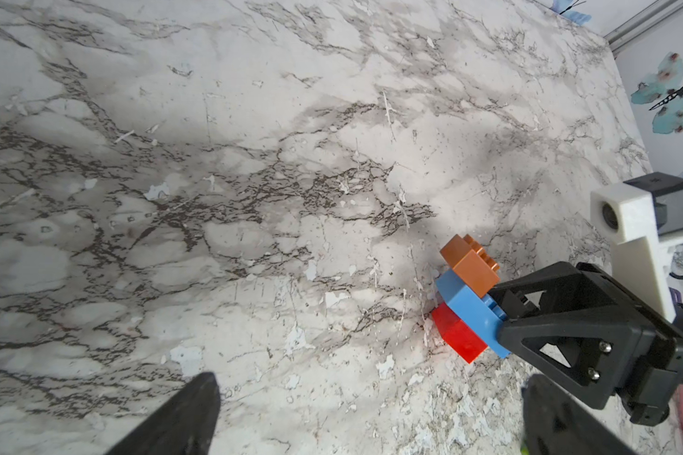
Robot, is the red brick under 0.1 meters from your finger tips? Reply YES or NO.
Answer: NO
